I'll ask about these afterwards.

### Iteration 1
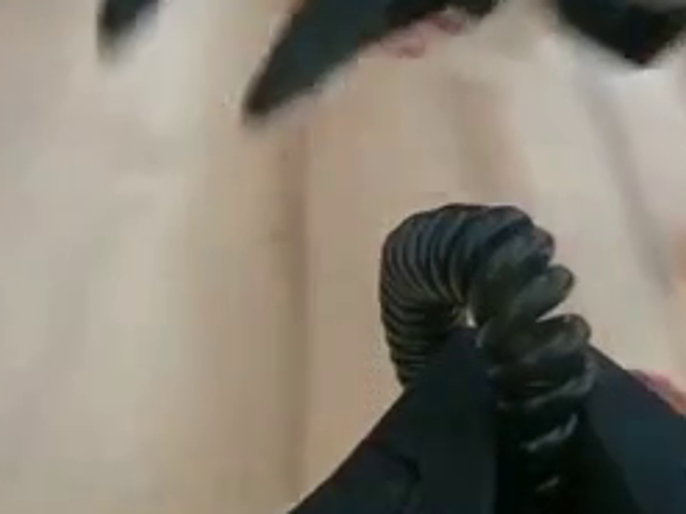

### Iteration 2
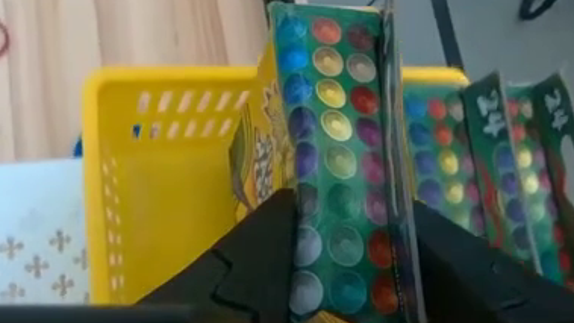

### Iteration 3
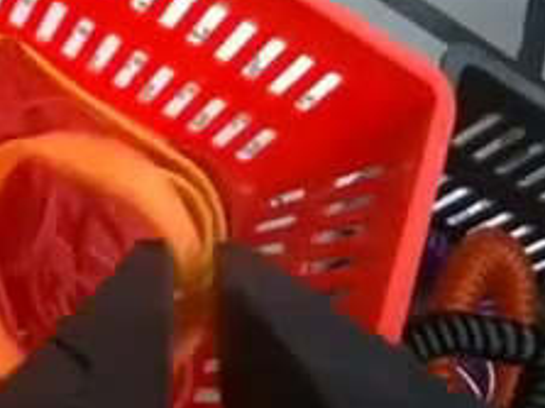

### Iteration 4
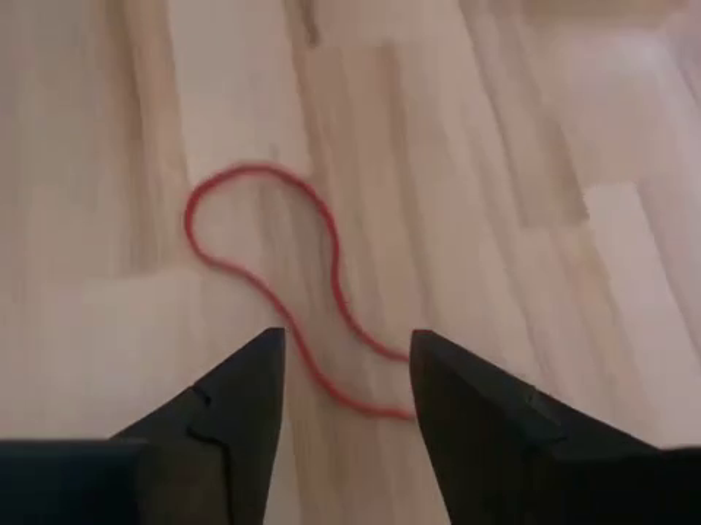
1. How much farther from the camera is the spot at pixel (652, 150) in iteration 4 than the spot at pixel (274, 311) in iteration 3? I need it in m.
0.106 m
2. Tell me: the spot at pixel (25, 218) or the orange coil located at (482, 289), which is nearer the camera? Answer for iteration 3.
the spot at pixel (25, 218)
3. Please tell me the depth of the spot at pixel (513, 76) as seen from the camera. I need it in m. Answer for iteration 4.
0.188 m
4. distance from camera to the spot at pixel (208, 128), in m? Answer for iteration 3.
0.189 m
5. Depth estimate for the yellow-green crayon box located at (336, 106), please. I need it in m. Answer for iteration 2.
0.099 m
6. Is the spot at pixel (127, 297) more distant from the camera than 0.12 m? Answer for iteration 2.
yes
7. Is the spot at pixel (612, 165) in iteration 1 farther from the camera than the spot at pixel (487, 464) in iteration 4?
yes
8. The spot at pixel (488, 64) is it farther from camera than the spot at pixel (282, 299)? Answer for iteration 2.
yes
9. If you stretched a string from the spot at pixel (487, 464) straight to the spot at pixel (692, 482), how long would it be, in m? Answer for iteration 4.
0.035 m
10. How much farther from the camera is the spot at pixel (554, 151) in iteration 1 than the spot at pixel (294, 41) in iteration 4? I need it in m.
0.218 m
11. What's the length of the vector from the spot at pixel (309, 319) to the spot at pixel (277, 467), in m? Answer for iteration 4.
0.045 m
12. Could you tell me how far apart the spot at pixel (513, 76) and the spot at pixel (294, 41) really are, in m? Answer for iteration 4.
0.085 m
